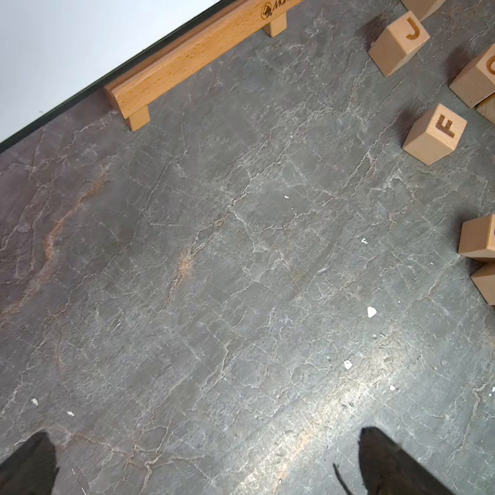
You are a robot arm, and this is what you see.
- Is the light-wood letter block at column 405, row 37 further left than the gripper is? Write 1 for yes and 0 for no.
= 0
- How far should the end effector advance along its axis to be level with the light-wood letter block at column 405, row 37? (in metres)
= 0.265
